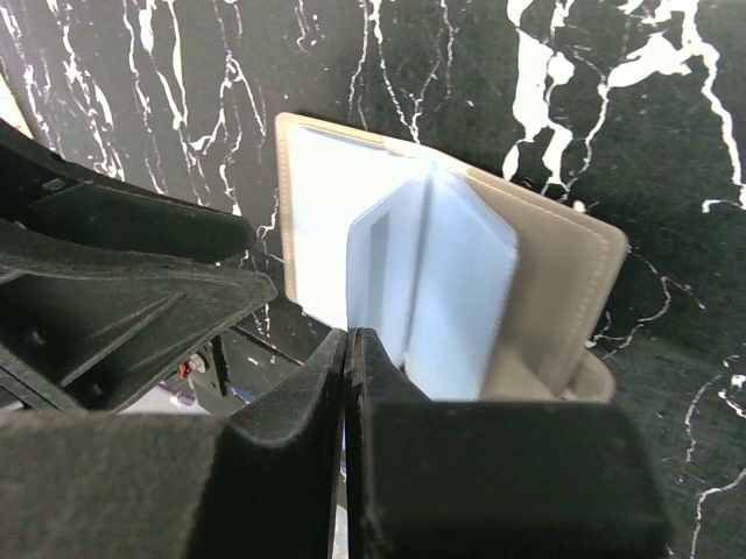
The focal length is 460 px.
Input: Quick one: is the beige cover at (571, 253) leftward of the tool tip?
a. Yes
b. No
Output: b.
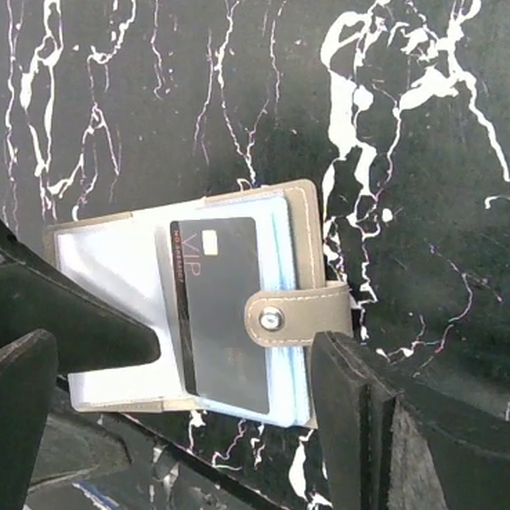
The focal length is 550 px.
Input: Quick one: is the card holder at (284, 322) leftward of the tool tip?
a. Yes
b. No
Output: b.
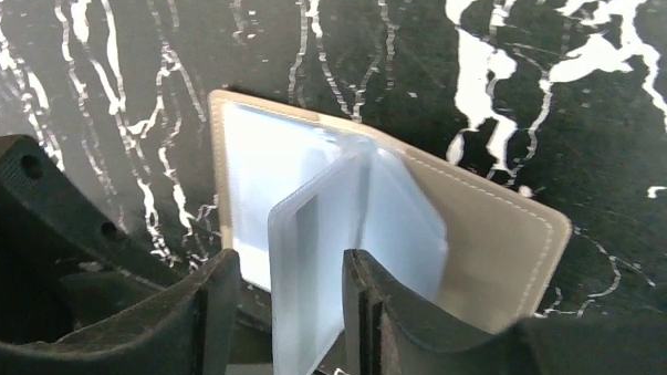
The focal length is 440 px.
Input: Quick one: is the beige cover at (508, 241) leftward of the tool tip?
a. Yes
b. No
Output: b.
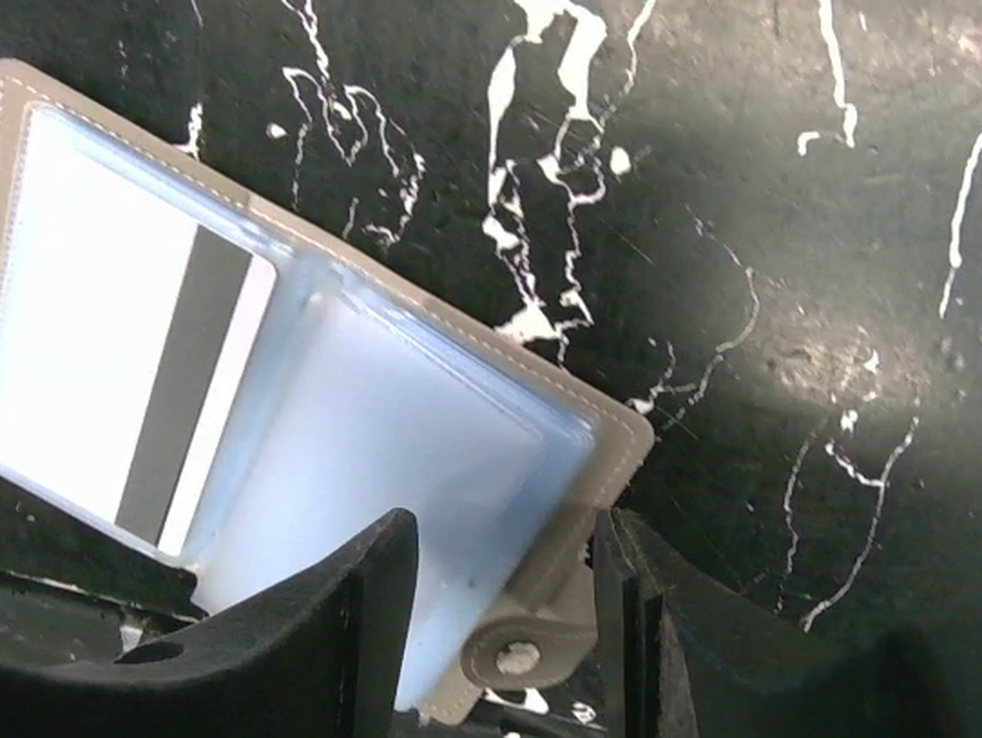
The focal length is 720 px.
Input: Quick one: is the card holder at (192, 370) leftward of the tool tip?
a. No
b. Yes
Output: b.
